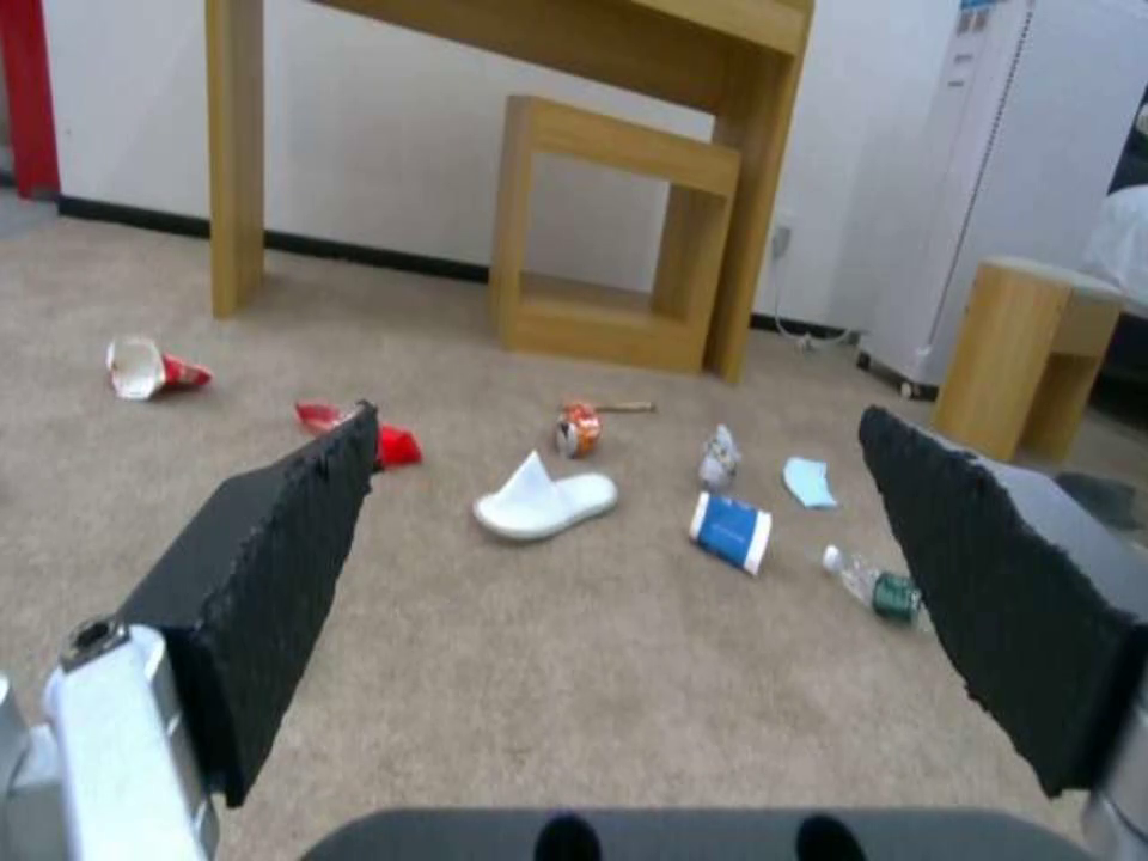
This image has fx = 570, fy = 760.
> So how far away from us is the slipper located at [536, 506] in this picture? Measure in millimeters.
868 millimeters
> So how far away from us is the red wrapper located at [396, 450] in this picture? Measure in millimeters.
935 millimeters
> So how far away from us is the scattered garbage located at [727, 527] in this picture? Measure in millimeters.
904 millimeters
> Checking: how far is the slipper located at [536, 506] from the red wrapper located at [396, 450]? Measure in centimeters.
25.0 centimeters
